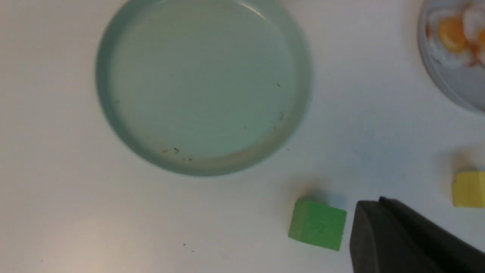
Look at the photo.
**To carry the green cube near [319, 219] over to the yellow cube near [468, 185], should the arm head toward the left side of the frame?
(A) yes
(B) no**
(B) no

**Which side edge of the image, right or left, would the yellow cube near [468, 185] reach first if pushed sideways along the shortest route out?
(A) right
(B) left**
(A) right

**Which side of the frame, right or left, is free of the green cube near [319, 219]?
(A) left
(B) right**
(A) left

